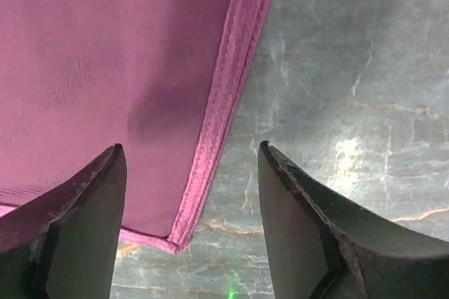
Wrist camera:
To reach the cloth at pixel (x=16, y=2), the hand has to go left.
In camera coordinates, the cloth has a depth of 12.6 cm.
